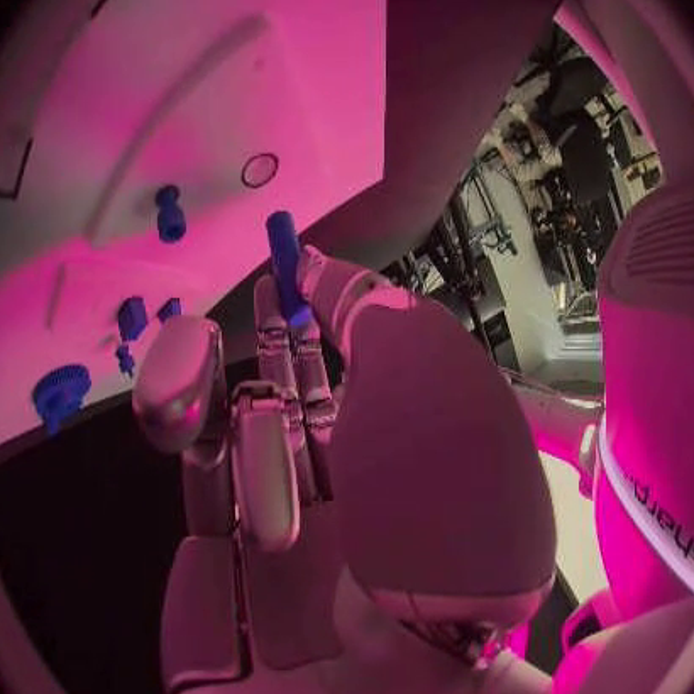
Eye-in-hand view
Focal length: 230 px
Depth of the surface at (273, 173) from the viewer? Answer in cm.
12.1 cm.
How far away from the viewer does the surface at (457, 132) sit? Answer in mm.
173 mm.
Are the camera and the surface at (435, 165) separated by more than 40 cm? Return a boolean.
False
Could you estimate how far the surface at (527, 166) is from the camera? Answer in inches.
59.8 in.
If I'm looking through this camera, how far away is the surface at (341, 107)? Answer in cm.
10.5 cm.
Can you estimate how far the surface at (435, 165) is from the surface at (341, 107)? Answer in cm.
16.7 cm.
